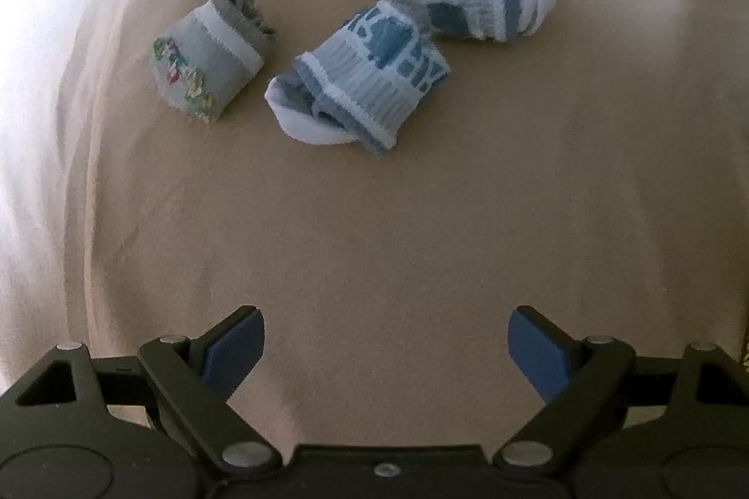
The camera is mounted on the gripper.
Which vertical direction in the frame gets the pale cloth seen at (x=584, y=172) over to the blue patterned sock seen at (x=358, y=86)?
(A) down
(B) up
(B) up
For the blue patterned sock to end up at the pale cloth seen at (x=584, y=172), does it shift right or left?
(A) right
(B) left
(A) right
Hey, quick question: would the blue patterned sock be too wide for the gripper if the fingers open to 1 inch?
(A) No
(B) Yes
(B) Yes
